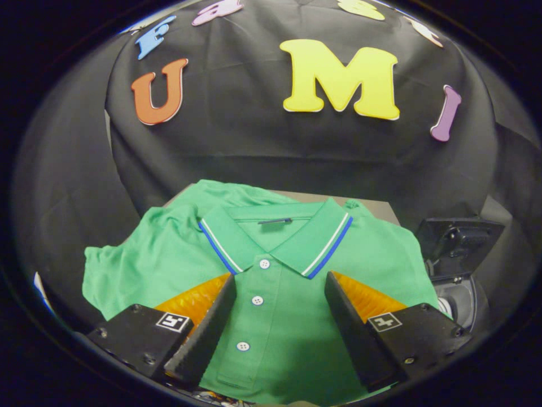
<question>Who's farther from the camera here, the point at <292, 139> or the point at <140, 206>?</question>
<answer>the point at <140, 206></answer>
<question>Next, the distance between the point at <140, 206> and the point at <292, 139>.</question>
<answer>85.0 cm</answer>
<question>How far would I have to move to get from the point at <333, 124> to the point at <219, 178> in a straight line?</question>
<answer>47.8 cm</answer>
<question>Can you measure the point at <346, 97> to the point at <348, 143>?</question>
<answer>17.9 cm</answer>
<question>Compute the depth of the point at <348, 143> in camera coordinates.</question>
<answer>52.7 cm</answer>
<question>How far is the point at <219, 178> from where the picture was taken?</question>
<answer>69.7 cm</answer>
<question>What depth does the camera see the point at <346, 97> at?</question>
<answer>41.4 cm</answer>
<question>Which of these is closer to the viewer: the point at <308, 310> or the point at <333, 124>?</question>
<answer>the point at <308, 310></answer>
